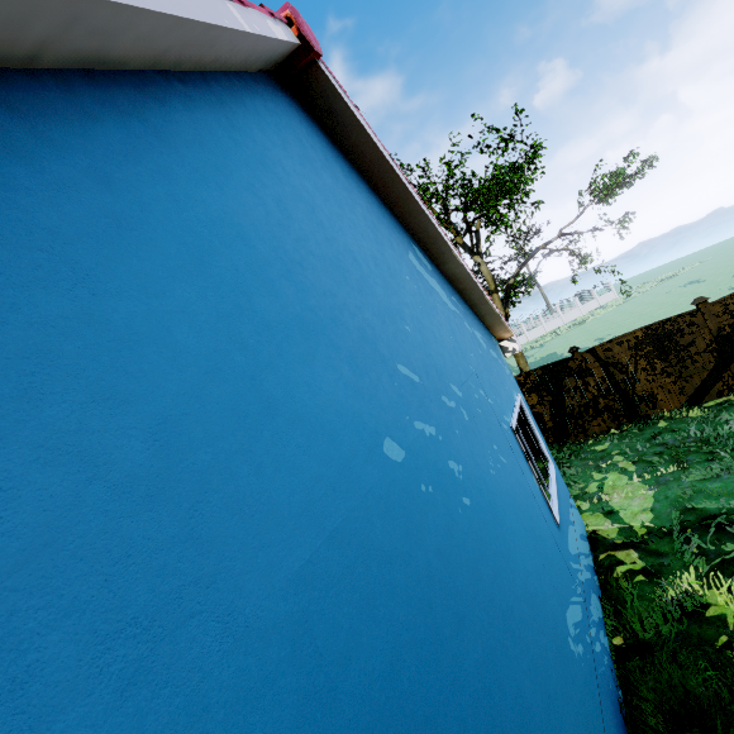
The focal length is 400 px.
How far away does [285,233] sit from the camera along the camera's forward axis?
219cm

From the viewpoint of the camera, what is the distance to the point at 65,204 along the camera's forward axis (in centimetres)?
113

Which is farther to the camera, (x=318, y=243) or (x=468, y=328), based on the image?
(x=468, y=328)

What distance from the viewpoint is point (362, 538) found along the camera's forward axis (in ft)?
5.63

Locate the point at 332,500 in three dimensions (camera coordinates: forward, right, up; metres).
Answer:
(1.64, -0.14, -0.53)

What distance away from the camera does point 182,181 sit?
161cm

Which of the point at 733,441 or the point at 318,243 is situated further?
the point at 733,441

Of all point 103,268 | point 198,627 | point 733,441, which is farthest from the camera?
point 733,441

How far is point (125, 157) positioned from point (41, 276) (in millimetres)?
657

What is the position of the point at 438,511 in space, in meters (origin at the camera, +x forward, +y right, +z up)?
(2.45, 0.42, -0.86)

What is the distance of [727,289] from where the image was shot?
86.0 ft

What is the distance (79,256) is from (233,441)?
2.29ft

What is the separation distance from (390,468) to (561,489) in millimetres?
5888

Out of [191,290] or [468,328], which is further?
[468,328]

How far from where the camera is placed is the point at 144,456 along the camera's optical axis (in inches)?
41.4

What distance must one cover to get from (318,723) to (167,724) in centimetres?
50

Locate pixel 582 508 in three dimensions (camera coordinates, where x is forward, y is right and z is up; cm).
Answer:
(845, 438, -285)

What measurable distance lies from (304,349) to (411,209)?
11.0 ft

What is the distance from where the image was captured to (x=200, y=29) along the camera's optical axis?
171cm

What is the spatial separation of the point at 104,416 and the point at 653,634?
6.56m

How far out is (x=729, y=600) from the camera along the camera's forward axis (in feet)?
16.7

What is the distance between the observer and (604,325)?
3467cm

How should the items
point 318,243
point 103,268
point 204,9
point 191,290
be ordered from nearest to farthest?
1. point 103,268
2. point 191,290
3. point 204,9
4. point 318,243
